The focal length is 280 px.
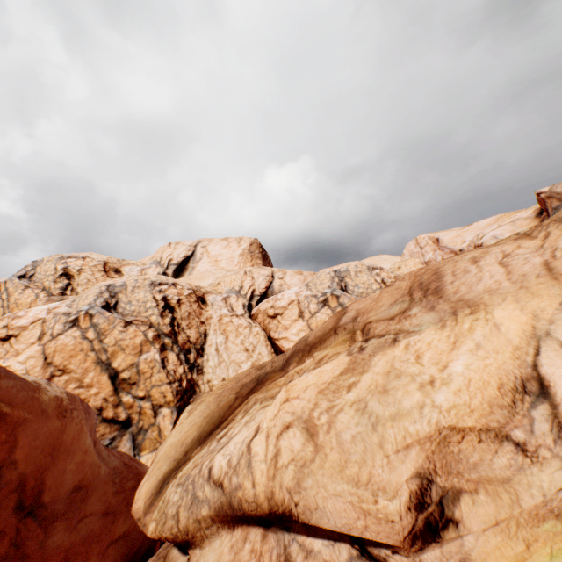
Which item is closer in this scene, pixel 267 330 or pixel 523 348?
pixel 523 348

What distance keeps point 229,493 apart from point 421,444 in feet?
11.3

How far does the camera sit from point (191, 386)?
28.5m

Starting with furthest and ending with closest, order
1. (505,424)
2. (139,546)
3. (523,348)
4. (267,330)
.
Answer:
(267,330)
(139,546)
(523,348)
(505,424)

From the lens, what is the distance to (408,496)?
3867 millimetres

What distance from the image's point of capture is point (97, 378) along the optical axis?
25672 millimetres

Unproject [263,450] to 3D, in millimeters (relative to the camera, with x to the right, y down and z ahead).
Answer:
(-277, 2745, 4539)

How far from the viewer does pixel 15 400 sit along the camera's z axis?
7.37 m

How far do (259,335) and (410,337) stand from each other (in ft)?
105

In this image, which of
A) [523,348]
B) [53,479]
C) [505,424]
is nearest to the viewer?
[505,424]

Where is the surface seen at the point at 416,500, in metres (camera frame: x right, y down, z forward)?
(1.87, 3.03, 3.87)

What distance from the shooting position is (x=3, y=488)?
6.58 m

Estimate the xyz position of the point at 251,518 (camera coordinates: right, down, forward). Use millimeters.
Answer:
(-517, 4174, 4938)

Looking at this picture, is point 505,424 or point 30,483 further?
point 30,483

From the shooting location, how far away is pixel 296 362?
8961 millimetres

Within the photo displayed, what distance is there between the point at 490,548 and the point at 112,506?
10741mm

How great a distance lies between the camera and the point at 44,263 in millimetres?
66312

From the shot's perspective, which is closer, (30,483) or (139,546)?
(30,483)

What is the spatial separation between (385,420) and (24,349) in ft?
109

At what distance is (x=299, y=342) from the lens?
32.4 feet

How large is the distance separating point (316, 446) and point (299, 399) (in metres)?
0.72

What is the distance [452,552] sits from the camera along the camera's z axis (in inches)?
150

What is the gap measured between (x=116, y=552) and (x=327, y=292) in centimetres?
3238
